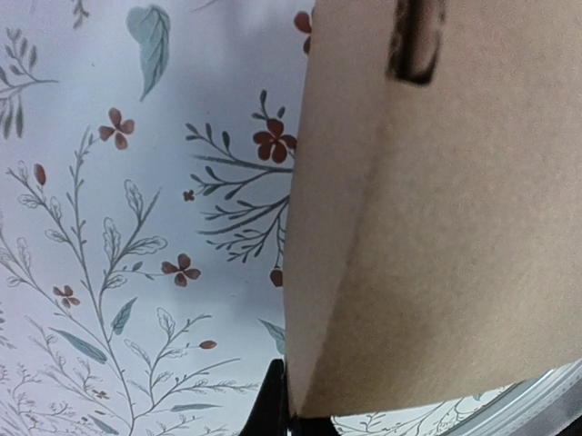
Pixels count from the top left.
the point at (319, 104) depth from viewpoint: 0.070 m.
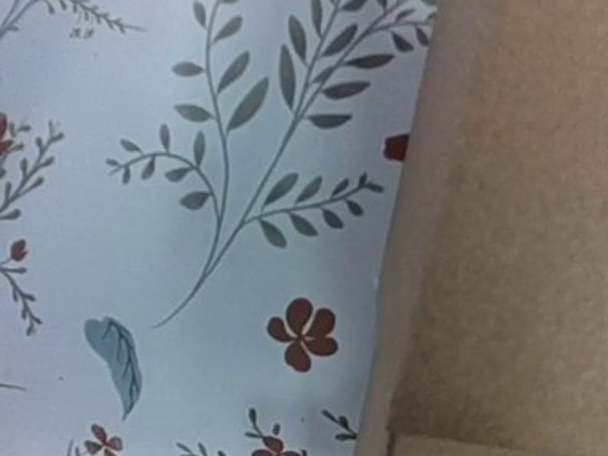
the point at (166, 219) depth from viewpoint: 0.123 m.
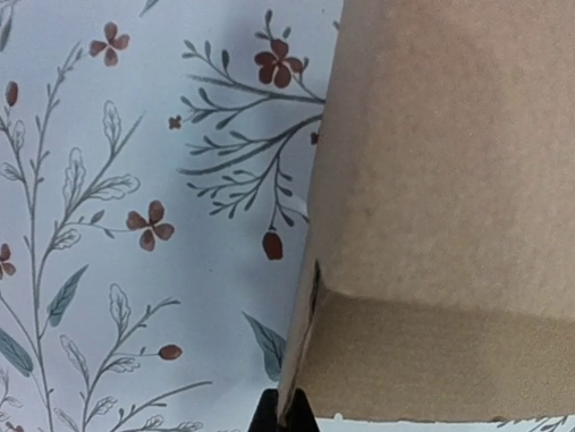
the point at (326, 94) depth from viewpoint: 0.099 m.
